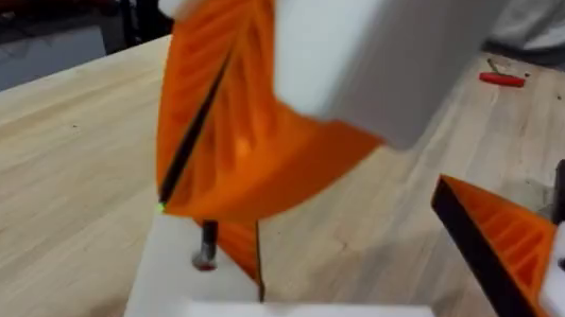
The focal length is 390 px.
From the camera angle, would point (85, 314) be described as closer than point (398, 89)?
No

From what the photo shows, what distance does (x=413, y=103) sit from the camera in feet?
0.29

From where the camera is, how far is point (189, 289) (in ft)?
0.38

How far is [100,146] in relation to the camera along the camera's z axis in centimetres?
46.3

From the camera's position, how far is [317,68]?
0.08 metres

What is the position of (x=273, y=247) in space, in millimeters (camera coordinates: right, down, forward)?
(-9, 85, 367)

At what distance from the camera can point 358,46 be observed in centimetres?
7.3

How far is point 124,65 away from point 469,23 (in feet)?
2.17

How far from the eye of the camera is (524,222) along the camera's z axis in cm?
10.7

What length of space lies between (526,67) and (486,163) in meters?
0.43

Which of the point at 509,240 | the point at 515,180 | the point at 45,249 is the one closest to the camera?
the point at 509,240

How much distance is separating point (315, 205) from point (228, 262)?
0.983 feet

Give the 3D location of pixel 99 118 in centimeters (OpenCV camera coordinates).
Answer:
(-24.9, -5.5, 51.2)

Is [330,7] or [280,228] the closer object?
[330,7]

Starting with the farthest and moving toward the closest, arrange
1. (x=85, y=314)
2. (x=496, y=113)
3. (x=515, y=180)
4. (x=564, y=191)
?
(x=496, y=113), (x=515, y=180), (x=564, y=191), (x=85, y=314)

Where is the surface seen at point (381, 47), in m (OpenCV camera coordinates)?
(0.018, -0.021, 0.074)

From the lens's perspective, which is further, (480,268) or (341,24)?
(480,268)

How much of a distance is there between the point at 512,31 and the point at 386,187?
59.1 centimetres

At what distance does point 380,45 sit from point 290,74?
0.061 feet

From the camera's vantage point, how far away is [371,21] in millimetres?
71

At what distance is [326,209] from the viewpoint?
42.1 cm

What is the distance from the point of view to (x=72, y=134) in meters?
0.48

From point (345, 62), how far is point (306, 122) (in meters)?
0.02
